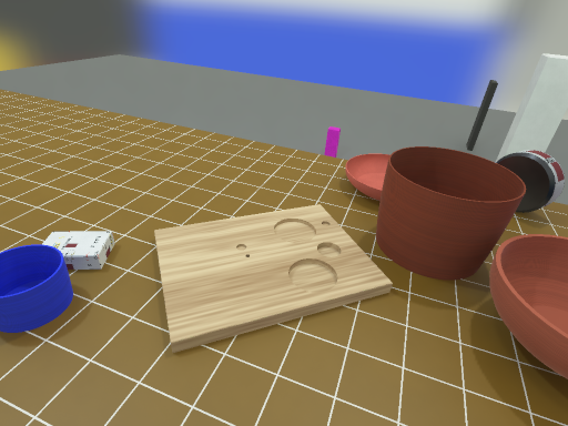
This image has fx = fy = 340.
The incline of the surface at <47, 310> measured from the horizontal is 86°.
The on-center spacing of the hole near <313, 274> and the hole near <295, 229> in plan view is 7.6 centimeters.
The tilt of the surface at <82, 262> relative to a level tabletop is 89°.
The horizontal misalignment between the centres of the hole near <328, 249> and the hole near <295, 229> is 4.9 centimeters.
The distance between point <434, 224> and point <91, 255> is 32.9 centimeters.
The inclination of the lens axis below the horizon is 32°.
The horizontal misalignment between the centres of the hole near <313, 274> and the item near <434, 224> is 16.2 centimeters.
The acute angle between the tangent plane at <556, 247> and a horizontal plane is 84°.
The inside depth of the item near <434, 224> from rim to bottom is 9.2 centimeters.
